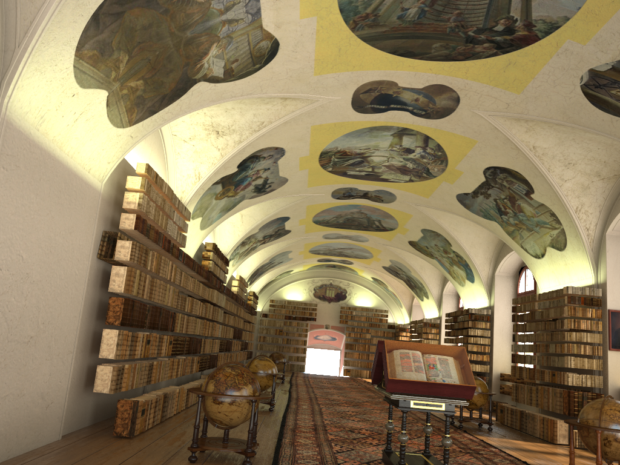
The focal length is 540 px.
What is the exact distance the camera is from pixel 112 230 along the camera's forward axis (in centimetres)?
1013

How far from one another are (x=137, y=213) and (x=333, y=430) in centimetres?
621

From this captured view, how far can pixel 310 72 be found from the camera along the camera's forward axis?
10821 millimetres

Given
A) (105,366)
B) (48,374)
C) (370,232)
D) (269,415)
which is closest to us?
(48,374)

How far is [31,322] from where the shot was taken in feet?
23.6

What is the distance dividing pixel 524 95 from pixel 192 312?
10.1 meters

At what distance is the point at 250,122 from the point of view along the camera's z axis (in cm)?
1269

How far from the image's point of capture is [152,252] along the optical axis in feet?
34.6

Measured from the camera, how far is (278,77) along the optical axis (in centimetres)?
1067

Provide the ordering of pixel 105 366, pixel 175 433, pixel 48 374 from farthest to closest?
pixel 175 433 > pixel 105 366 > pixel 48 374

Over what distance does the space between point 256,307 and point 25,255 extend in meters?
29.3

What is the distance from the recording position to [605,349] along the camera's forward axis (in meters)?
13.2

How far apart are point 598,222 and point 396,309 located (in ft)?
84.3

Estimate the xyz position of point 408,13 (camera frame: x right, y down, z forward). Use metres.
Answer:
(1.69, -3.92, 9.14)

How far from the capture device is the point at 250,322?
33.7 metres

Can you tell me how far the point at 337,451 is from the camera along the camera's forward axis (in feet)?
30.5

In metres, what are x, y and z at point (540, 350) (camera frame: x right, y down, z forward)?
(6.30, 2.93, 14.67)

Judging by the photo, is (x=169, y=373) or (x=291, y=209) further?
(x=291, y=209)

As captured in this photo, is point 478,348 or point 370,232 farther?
point 370,232

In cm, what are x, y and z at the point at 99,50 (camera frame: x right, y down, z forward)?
(-280, -256, 714)

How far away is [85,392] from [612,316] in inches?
476

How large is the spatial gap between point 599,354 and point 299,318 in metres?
26.0
